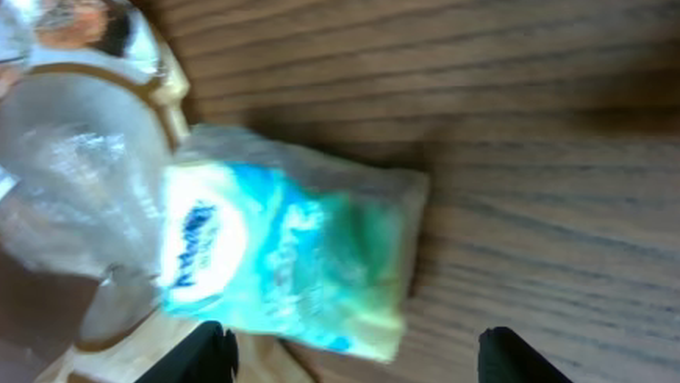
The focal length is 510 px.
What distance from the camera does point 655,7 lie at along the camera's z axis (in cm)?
10.1

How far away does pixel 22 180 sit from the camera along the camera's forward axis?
18.9cm

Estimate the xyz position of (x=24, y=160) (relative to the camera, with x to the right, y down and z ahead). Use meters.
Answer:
(-0.112, -0.011, 0.186)

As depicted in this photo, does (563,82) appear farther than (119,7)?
No

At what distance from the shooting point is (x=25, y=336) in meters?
0.365

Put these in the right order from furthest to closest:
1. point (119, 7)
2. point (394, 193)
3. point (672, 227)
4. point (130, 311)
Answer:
1. point (130, 311)
2. point (119, 7)
3. point (394, 193)
4. point (672, 227)

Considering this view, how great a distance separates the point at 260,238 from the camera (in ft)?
0.451

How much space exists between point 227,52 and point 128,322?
0.380 ft

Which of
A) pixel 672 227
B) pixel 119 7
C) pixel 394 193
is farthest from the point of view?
pixel 119 7

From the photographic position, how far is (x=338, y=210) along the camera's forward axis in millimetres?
128

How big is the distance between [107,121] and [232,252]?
2.98 inches

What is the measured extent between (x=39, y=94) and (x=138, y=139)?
1.63 inches

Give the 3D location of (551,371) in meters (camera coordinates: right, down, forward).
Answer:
(0.031, 0.026, 0.073)

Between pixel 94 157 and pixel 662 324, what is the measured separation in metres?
0.181

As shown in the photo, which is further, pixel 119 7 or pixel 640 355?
pixel 119 7

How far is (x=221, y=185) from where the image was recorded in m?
0.139

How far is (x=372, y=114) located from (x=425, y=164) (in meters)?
0.021

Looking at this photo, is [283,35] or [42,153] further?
[42,153]

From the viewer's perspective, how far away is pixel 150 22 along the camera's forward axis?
18.5 cm

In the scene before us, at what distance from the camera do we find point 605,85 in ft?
0.368

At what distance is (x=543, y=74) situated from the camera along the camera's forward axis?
4.66 inches

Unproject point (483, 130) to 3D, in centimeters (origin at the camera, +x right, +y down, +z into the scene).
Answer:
(3.8, -1.6, 13.2)

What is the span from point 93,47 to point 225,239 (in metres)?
0.095
